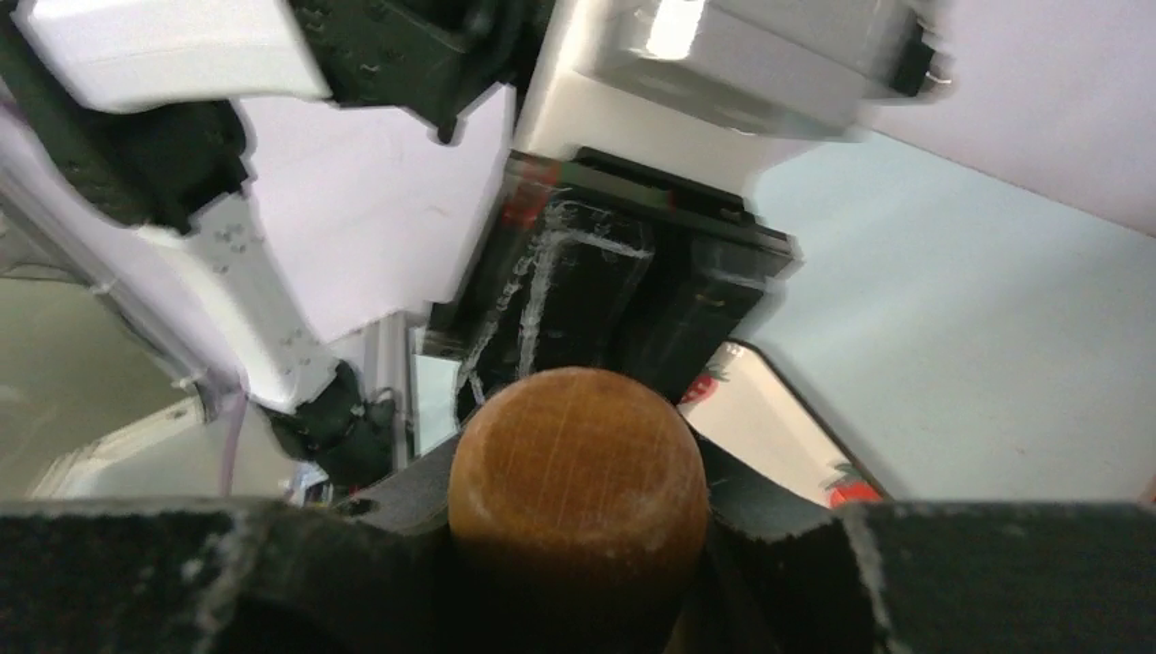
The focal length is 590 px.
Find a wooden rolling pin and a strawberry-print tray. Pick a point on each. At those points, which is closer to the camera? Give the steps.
Wooden rolling pin: pixel (580, 511), depth ~ 6.7 cm
Strawberry-print tray: pixel (740, 405), depth ~ 52.0 cm
Depths: 6.7 < 52.0
Closer to the camera: wooden rolling pin
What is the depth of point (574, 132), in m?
0.131
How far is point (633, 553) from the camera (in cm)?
6.6
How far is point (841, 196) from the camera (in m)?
0.720
